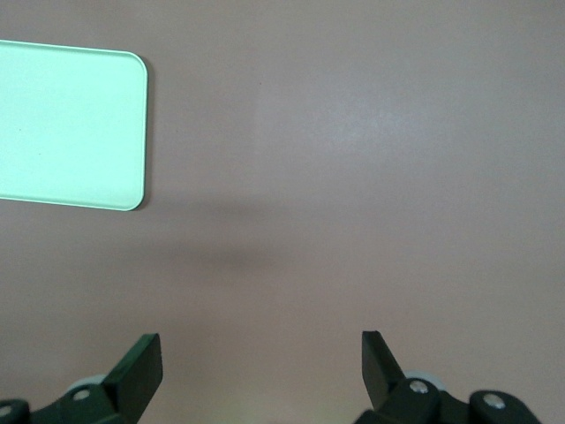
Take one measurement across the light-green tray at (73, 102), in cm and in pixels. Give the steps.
Physical size ≈ 26.8 cm
Edges: (69, 204), (74, 46)
Size in the image = √((74 - 69)² + (204 - 46)²) = 158 px
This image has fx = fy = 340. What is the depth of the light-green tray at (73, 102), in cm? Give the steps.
Depth = focal length · physical size / size in the image = 340 · 26.8 / 158 = 57.7 cm
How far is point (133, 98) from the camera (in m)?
0.574
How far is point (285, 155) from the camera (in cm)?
58.3
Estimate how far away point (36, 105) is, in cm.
57.9
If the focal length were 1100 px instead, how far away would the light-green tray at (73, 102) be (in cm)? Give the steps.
Depth = focal length · physical size / size in the image = 1100 · 26.8 / 158 = 186.6 cm
